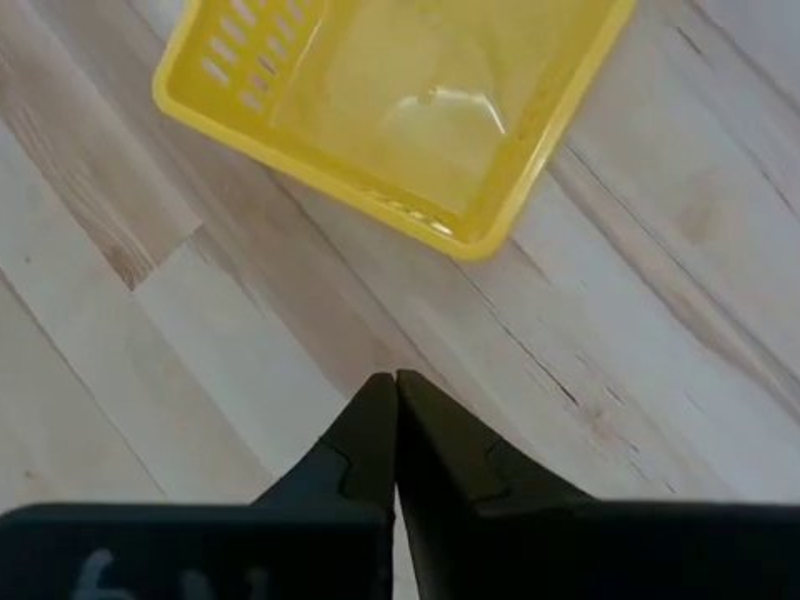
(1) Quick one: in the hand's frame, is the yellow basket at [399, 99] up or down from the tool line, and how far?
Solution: Up 5.7 cm
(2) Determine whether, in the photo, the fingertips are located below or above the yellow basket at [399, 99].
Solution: Below
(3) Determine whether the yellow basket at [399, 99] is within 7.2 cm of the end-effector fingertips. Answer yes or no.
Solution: No
